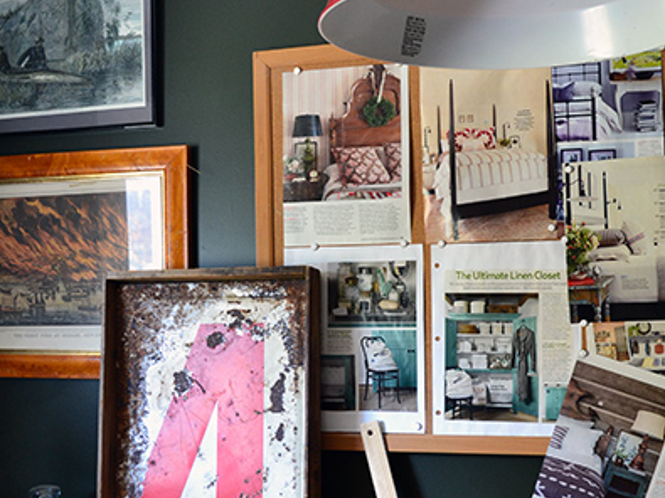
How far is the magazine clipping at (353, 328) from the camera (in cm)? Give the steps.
Opposite edges: (354, 246), (354, 431)
Real span: about 38.9 cm
Span in pixels = 431 - 246 = 185 px
Focal length: about 920 px
Distance = focal length * real span / span in pixels = 920 * 38.9 / 185 = 193.4 cm
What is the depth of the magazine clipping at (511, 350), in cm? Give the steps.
Opposite edges: (503, 242), (503, 436)
Real span: about 39.5 cm
Span in pixels = 436 - 242 = 194 px
Distance = focal length * real span / span in pixels = 920 * 39.5 / 194 = 187.3 cm
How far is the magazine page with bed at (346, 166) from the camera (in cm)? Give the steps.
Opposite edges: (346, 66), (346, 244)
Real span: about 37.9 cm
Span in pixels = 244 - 66 = 178 px
Distance = focal length * real span / span in pixels = 920 * 37.9 / 178 = 195.9 cm
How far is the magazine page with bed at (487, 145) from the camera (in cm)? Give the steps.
Opposite edges: (487, 72), (487, 242)
Real span: about 34.8 cm
Span in pixels = 242 - 72 = 170 px
Distance = focal length * real span / span in pixels = 920 * 34.8 / 170 = 188.3 cm
